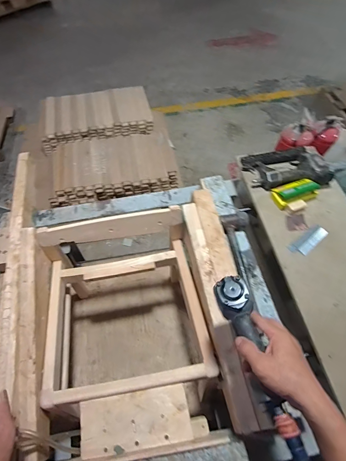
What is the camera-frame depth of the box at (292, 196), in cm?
82.5
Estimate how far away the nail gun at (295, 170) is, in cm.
86.5
